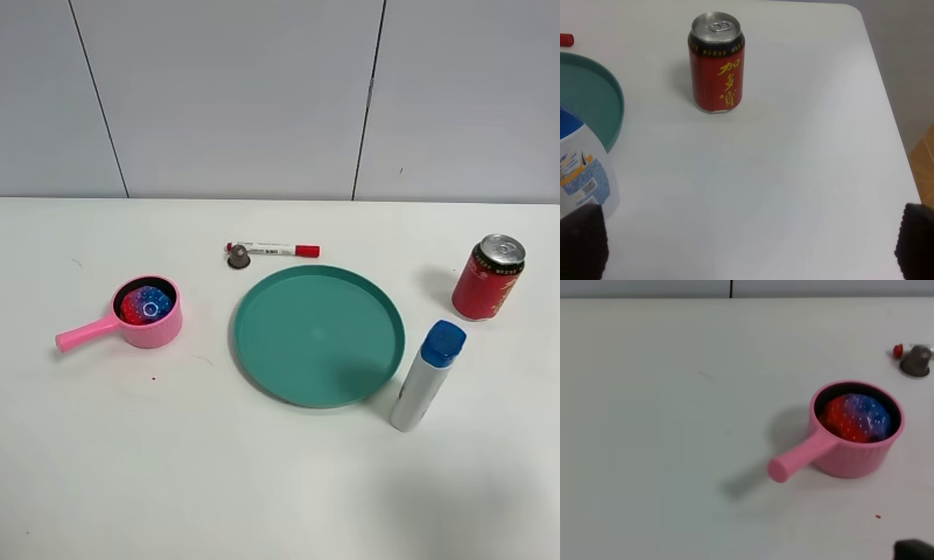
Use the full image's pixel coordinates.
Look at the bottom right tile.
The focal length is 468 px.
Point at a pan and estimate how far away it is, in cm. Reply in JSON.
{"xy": [848, 459], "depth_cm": 44.0}
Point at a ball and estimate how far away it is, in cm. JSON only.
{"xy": [858, 417], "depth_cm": 44.3}
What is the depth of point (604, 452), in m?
0.478
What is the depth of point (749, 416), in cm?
51.7
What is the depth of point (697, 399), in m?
0.532
